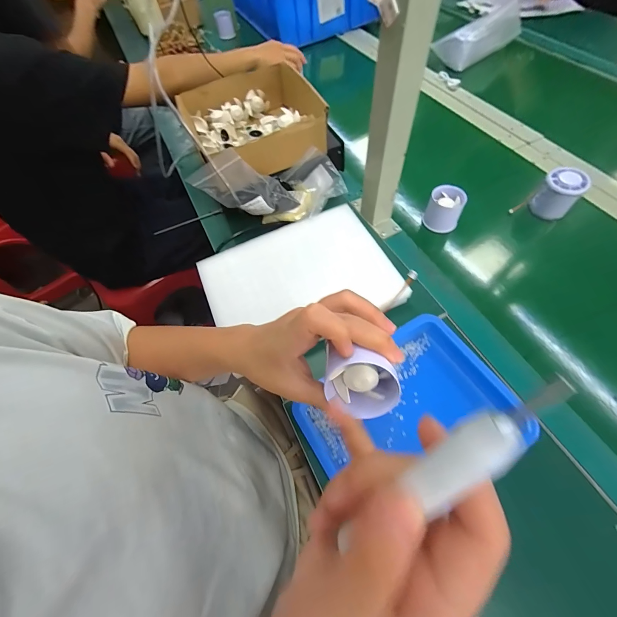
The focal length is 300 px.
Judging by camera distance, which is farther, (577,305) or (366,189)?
(577,305)

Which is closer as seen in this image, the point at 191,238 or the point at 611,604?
the point at 611,604

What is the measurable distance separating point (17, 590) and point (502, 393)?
1.292ft

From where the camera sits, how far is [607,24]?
85.8cm

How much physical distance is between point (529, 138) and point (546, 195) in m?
0.221

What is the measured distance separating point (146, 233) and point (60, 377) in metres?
0.686

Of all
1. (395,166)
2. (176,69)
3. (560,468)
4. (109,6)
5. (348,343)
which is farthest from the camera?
(109,6)

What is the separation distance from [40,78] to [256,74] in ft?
1.243

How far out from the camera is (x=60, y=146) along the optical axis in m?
0.608

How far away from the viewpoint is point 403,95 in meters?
0.337

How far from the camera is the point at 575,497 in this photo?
0.305 metres

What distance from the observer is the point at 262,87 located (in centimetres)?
54.9

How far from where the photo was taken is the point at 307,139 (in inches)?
18.09

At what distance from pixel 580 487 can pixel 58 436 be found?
464mm

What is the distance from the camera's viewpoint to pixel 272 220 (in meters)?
0.510

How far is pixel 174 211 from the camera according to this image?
0.774 meters

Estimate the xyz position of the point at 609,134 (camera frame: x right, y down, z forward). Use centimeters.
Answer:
(80.1, -46.3, 79.1)

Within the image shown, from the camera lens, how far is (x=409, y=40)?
0.948ft

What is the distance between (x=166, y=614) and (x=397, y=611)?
0.172 meters

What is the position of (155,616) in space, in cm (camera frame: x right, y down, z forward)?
(-9.1, 18.4, 17.7)

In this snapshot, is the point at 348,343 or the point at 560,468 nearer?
the point at 348,343

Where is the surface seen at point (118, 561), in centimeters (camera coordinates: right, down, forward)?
(-10.9, 14.6, 17.1)

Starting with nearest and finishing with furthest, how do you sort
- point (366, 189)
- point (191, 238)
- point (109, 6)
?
1. point (366, 189)
2. point (191, 238)
3. point (109, 6)
